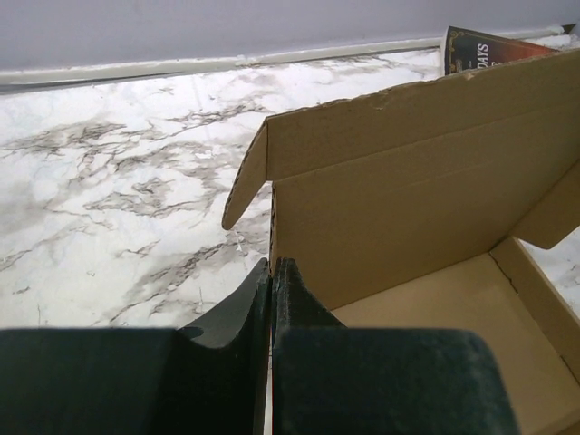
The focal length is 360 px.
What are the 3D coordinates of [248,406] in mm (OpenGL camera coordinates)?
(-8, -32, -61)

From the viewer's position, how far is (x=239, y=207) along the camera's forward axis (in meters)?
0.139

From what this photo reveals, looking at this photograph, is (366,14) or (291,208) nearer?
(291,208)

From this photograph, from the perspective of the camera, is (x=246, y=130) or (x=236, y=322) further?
(x=246, y=130)

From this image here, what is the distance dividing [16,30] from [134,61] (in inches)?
4.34

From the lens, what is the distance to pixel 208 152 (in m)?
0.344

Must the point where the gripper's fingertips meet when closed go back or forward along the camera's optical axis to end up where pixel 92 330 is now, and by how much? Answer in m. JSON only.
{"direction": "back", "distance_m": 0.115}

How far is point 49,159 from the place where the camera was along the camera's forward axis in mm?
322

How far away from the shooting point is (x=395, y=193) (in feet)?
0.554

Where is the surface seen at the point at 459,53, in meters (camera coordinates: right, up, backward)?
(0.217, 0.222, -0.461)

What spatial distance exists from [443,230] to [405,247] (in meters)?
0.026

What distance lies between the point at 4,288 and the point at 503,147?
0.333 metres

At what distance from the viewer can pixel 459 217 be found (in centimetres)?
21.8

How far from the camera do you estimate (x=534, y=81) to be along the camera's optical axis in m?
0.143

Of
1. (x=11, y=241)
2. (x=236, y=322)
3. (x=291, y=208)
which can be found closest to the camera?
(x=236, y=322)

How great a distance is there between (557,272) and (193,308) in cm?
30.7

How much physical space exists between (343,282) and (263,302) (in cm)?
14.3

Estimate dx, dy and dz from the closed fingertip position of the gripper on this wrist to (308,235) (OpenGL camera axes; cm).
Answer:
(1.5, 1.2, -2.4)

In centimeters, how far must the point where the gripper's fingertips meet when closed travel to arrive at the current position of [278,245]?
2.2

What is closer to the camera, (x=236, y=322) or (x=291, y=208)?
(x=236, y=322)

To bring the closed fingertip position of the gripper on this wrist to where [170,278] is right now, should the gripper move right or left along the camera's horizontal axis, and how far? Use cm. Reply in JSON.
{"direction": "left", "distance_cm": 8.6}

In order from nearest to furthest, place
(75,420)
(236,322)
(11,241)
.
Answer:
(75,420), (236,322), (11,241)

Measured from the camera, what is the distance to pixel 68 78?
1.277ft

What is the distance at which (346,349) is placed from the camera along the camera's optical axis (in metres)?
0.032

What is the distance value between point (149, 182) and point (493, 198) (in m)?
0.271

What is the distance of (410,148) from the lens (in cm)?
14.6

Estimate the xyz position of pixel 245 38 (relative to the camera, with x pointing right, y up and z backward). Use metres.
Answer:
(-0.060, 0.229, -0.439)
